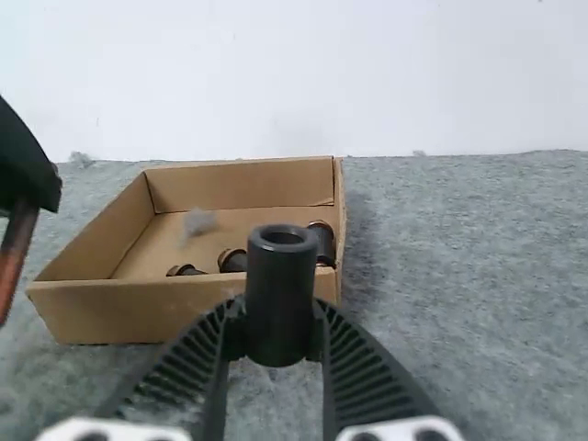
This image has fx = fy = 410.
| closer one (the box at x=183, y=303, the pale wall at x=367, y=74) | The box |
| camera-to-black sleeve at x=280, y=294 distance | 10.4 cm |
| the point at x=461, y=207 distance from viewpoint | 31.0 cm |
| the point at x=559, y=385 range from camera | 17.1 cm |
